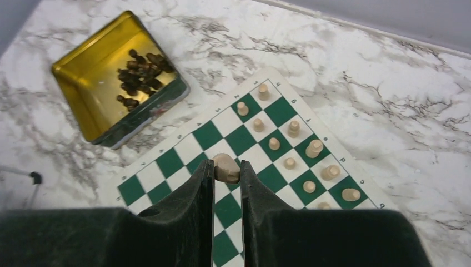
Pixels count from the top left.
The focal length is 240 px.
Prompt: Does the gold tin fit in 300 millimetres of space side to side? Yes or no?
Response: Yes

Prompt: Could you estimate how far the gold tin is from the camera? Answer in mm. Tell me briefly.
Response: Roughly 384 millimetres.

